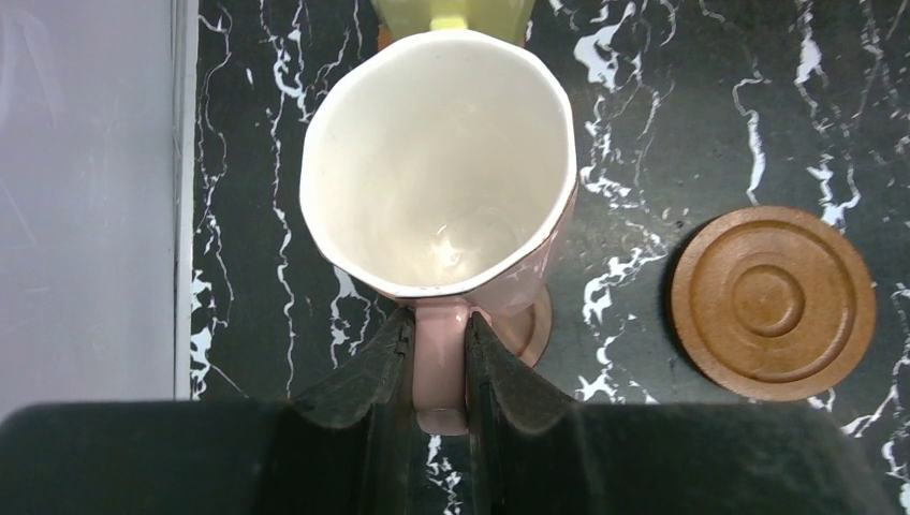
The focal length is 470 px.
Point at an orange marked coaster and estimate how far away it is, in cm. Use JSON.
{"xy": [772, 295], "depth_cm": 26.1}
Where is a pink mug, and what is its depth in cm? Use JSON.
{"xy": [440, 177], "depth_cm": 17.6}
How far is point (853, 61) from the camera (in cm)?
27.5
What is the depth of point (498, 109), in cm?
15.1
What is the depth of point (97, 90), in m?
0.27
